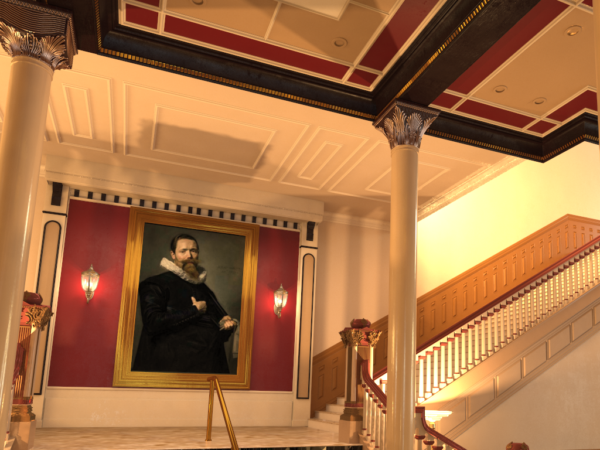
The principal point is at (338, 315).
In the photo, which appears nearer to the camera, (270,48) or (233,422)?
(270,48)

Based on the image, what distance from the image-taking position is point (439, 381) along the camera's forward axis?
8.98 meters

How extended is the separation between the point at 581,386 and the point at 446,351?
2.64 metres

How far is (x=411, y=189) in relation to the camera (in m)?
6.48

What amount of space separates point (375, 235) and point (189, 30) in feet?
23.1

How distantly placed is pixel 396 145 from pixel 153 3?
10.4ft

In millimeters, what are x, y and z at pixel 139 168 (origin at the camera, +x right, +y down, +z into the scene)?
(-3813, -2766, 9567)

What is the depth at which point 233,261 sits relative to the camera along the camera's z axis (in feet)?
34.4

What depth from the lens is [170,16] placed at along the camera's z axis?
18.0ft

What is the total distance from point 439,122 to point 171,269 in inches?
226

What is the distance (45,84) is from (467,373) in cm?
664

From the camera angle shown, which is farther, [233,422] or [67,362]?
[233,422]

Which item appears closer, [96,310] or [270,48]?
[270,48]

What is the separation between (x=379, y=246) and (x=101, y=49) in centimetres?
754

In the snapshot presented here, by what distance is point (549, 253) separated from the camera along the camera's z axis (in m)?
14.2

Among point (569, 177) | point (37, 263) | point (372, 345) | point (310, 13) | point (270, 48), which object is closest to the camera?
point (310, 13)

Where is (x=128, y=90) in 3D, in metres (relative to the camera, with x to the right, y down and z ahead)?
(-2.98, -3.13, 7.07)

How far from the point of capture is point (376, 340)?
7410 mm

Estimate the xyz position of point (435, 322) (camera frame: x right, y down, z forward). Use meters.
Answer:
(2.34, 0.17, 12.48)

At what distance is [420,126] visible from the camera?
6.60 meters

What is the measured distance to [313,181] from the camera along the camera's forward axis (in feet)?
32.8

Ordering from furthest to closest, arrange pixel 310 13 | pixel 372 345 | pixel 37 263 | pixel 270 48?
pixel 37 263
pixel 372 345
pixel 270 48
pixel 310 13

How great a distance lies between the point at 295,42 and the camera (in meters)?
5.87
